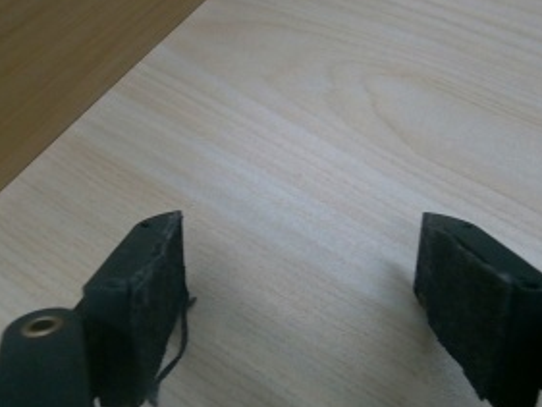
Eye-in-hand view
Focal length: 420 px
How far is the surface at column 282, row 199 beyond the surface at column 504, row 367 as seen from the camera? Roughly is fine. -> 2 inches.
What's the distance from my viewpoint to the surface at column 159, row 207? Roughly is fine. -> 5 inches.
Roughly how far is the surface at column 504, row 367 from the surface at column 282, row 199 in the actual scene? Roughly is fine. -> 3 inches.
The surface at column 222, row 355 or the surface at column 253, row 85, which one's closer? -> The surface at column 222, row 355.
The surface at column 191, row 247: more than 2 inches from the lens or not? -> Yes.
